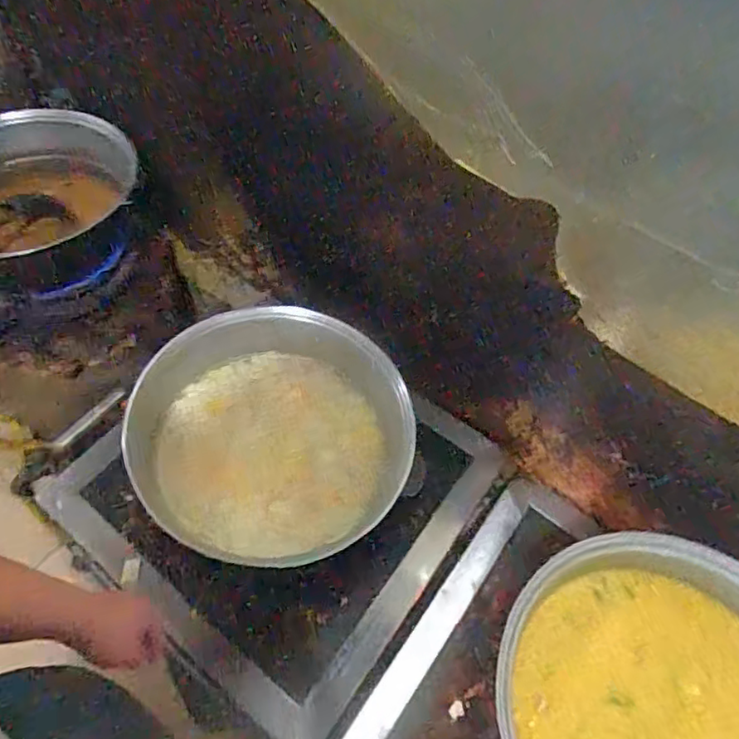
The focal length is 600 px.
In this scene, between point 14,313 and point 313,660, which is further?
point 14,313

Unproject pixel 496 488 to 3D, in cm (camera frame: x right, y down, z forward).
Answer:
(23.1, 21.6, 114.6)

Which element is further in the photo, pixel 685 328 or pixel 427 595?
pixel 427 595

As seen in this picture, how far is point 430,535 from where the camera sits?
1.092 meters

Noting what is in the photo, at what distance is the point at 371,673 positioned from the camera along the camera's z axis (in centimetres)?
94.8

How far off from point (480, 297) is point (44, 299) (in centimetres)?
80.0

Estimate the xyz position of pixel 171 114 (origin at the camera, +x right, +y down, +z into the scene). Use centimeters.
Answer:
(-20.8, -26.7, 59.1)

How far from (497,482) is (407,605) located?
27.7 cm

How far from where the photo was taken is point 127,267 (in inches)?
40.80

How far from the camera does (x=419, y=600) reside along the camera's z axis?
1.033 m

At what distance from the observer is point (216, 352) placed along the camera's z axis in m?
1.029

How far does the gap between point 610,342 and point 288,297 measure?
497 mm

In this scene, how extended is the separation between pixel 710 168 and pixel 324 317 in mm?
578

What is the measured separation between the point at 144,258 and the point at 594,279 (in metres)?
0.733

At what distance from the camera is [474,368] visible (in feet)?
3.493

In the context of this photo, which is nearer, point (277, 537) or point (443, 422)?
point (277, 537)

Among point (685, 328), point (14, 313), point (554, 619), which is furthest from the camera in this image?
point (14, 313)

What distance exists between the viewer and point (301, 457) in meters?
1.026

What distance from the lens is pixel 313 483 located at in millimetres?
1002

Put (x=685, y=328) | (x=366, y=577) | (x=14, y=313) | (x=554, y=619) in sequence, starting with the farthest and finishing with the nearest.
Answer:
(x=14, y=313), (x=366, y=577), (x=554, y=619), (x=685, y=328)

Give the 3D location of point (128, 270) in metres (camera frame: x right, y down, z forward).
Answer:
(-0.441, -0.180, 1.043)

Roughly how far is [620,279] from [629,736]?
58.1cm

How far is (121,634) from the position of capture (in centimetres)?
65.1
